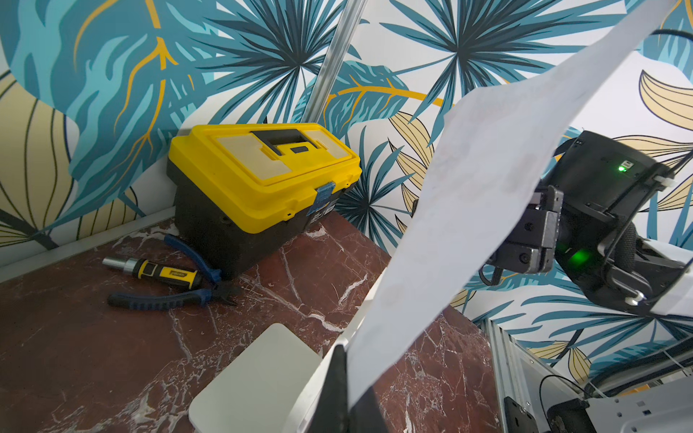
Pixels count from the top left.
Query: Quick check: is the screwdriver seen at [157, 270] left or right of the hand in the frame?
Result: left
Query: Direction check: does moving the toolbox seen at [262, 176] to the screwdriver seen at [157, 270] mean going left or right in the image?
Result: left
Query: For reaching the toolbox seen at [262, 176], does the screwdriver seen at [157, 270] go up or down in the picture?
Result: up
